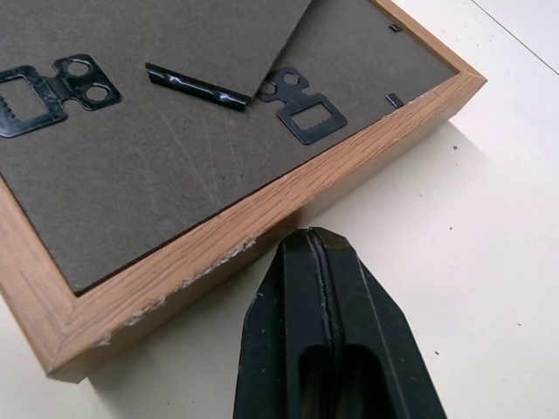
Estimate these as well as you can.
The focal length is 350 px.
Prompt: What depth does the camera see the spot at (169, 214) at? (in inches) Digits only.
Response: 3.0

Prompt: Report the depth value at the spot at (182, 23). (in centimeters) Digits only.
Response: 10.9

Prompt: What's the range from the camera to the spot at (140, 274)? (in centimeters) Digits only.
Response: 6.8

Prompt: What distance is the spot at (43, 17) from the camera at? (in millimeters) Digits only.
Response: 100

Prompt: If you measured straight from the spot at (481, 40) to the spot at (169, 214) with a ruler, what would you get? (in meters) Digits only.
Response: 0.221

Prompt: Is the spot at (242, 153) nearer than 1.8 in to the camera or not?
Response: No

